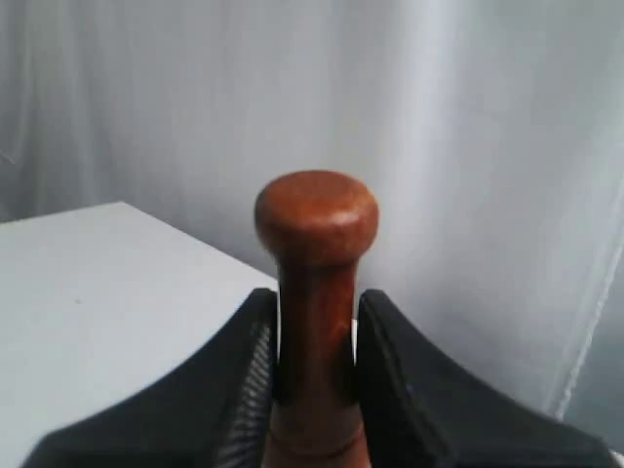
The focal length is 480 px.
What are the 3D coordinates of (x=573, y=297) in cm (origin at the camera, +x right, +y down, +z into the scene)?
(26.0, 8.2, 48.0)

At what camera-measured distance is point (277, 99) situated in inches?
24.26

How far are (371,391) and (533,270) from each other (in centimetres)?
45.1

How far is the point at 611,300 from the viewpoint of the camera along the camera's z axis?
1.531 feet

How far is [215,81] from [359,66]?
9.08 inches

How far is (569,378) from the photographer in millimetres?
503

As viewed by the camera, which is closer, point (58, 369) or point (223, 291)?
point (58, 369)

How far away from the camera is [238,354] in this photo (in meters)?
0.083

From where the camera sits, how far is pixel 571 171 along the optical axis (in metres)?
0.451

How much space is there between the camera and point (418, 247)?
1.851 feet

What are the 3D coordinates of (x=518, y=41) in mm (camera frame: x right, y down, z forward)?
(193, -162, 451)

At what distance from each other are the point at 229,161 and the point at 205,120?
7.1 cm

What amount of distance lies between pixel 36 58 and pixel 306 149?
67.2 centimetres

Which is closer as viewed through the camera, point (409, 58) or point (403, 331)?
point (403, 331)

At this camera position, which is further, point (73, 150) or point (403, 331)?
point (73, 150)

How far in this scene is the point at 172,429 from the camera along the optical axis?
57mm

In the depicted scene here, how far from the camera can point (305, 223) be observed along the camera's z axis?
94mm

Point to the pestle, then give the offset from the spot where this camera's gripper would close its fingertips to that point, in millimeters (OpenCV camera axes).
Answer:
(316, 220), offset (0, -33, -26)
